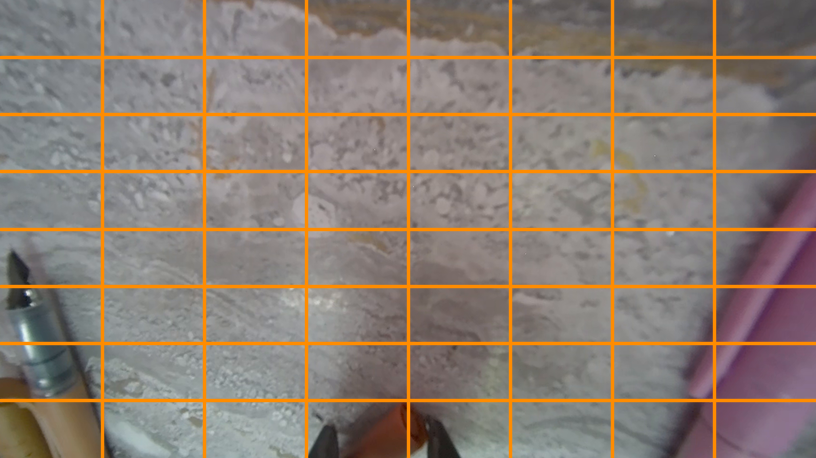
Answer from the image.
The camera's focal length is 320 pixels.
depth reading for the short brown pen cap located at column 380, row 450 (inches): 3.6
